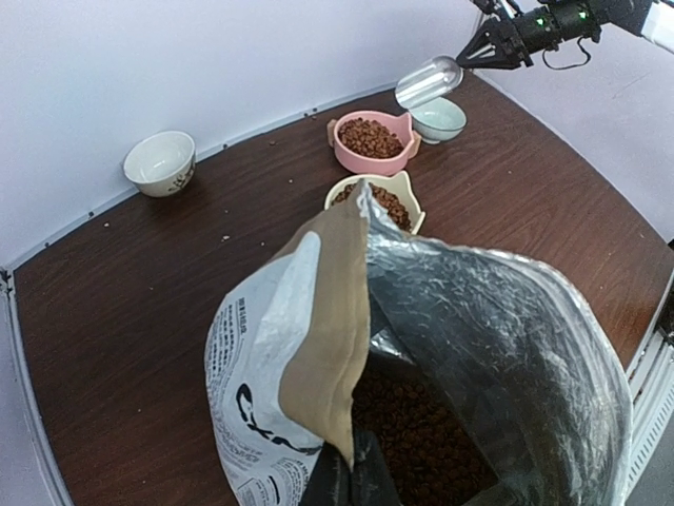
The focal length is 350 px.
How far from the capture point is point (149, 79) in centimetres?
41.9

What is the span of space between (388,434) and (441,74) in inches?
19.09

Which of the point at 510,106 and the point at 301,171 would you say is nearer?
the point at 301,171

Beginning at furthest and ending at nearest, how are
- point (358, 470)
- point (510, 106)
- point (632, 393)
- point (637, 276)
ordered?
point (510, 106), point (637, 276), point (632, 393), point (358, 470)

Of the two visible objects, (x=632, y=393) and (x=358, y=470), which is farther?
(x=632, y=393)

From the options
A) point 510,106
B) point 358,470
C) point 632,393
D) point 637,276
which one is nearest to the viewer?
point 358,470

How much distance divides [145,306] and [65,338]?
137 mm

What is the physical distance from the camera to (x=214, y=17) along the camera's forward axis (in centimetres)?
40.9

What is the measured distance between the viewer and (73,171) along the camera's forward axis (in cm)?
43.0

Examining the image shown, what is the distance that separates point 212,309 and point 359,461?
0.388m

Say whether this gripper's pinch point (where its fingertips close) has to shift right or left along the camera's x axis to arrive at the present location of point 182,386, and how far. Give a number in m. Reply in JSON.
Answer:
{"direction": "left", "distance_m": 0.193}

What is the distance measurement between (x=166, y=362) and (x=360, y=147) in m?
0.411

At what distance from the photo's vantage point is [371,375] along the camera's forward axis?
39.4 centimetres

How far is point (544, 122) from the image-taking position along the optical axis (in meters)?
0.757

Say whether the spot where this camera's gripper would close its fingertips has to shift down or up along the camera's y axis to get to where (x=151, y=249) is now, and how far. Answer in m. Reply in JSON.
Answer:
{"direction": "up", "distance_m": 0.074}

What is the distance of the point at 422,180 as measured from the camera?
0.566 metres

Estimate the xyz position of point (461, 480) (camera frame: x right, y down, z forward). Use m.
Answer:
(0.128, 0.239, 0.329)

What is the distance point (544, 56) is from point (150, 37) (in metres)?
0.826

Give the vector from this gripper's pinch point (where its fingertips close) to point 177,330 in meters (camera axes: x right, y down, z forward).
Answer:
(-0.212, 0.030, 0.311)

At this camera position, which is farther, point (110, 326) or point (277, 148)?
point (277, 148)

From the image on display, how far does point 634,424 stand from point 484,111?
26.81 inches

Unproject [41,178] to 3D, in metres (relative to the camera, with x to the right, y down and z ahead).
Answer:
(-0.469, -0.131, 0.396)

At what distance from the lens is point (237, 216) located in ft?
1.641

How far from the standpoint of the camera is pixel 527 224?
0.539 m

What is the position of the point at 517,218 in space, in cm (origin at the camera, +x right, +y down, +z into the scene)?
(28.7, -7.5, 54.4)

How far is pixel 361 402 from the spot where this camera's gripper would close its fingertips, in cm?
30.5

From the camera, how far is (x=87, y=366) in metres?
0.363
